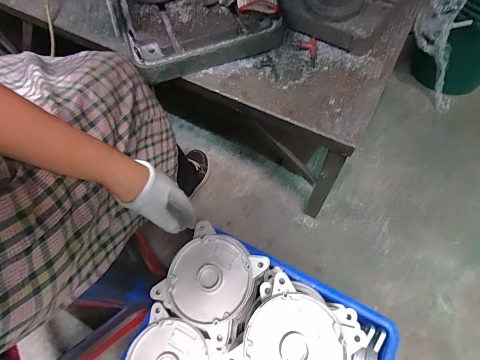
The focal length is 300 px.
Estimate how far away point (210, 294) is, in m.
0.50
